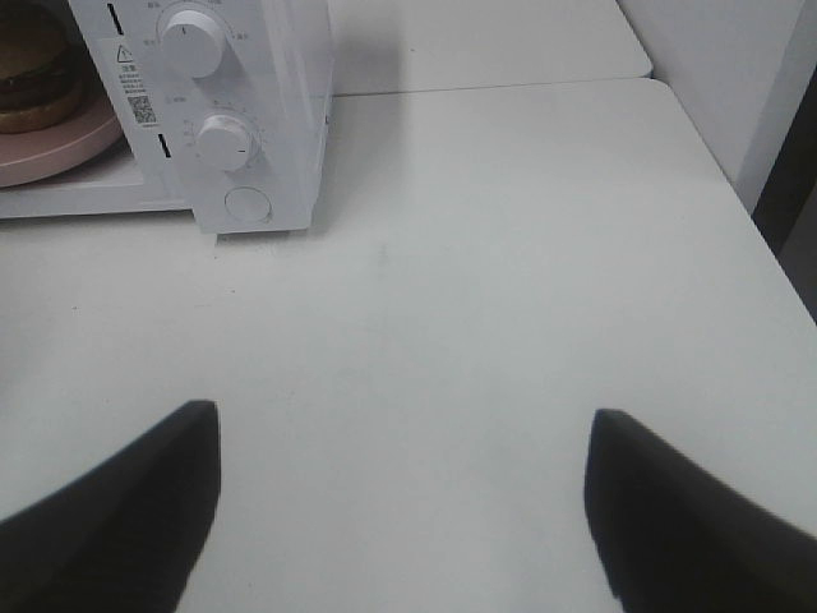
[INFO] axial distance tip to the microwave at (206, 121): 355 millimeters
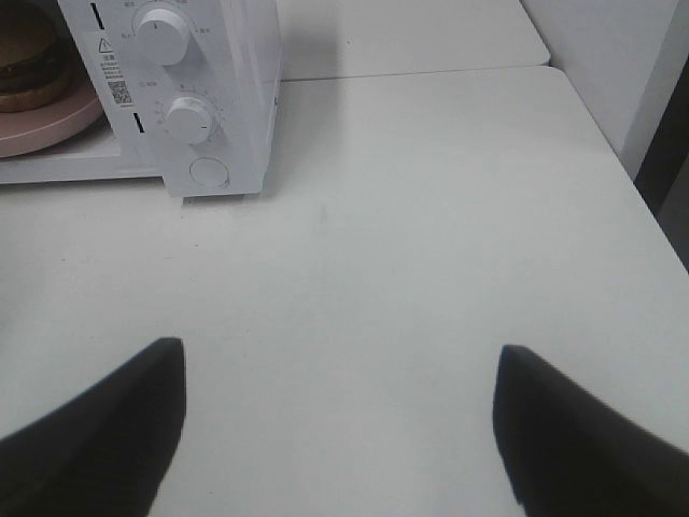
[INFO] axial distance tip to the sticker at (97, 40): 337 millimeters
